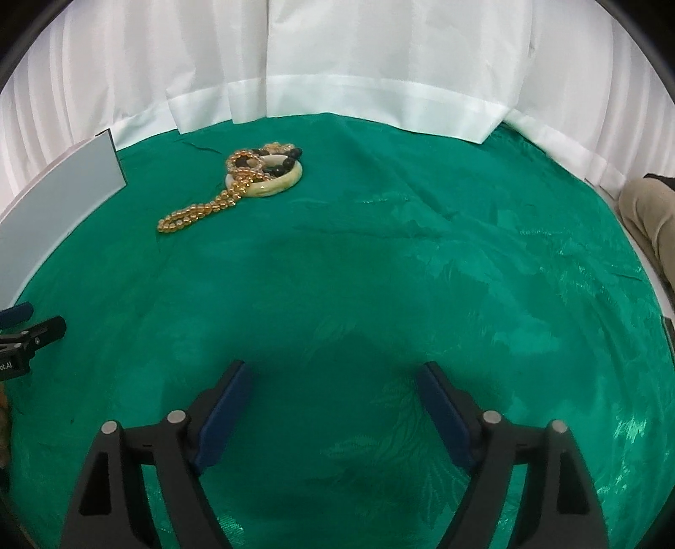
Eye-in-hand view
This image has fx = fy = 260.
Between the surface at (297, 259) and the surface at (373, 159), the distance is 0.155m.
The depth of the surface at (429, 299) is 0.140m.
The estimated depth of the surface at (527, 372) from the camera is 0.108m.
Between the surface at (271, 397) and the surface at (297, 259), the one that comes first in depth is the surface at (271, 397).
The surface at (429, 299) and the surface at (271, 397) are 0.099m apart.
From the lens, the surface at (373, 159) is about 0.241m away.
